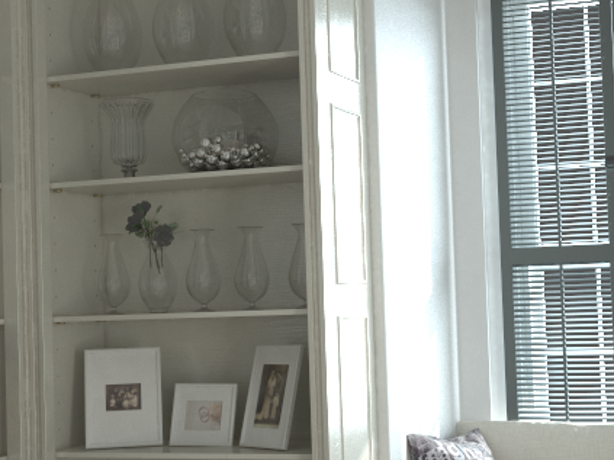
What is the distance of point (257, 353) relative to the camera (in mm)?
3907

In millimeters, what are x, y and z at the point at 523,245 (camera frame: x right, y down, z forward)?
(780, 58, 4606)

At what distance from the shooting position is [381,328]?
12.8ft

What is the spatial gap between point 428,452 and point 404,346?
0.35m

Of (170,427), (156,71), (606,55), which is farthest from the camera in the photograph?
(606,55)

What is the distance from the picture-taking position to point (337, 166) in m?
3.71

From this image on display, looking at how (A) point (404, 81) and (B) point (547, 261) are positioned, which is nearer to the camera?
(A) point (404, 81)

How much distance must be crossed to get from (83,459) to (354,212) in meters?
1.18

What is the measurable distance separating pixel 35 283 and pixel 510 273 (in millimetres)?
1660

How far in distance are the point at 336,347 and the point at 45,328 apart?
3.01 feet

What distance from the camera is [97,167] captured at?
4.28m

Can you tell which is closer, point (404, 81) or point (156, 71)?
point (156, 71)

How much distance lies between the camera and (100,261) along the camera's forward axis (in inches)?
160

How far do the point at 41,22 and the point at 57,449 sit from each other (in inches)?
51.3

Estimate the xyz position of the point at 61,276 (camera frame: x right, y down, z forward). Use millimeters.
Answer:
(-761, 145, 4048)

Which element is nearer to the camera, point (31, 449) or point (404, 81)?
point (31, 449)

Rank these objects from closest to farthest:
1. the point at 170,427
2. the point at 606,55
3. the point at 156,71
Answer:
the point at 156,71 → the point at 170,427 → the point at 606,55

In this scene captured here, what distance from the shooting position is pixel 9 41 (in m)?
3.93

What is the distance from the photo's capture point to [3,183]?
12.9 ft

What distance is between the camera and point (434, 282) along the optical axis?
14.5 ft

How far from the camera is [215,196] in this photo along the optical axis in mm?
4125

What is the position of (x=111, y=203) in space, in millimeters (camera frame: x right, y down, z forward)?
(-642, -85, 4271)

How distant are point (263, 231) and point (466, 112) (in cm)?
103
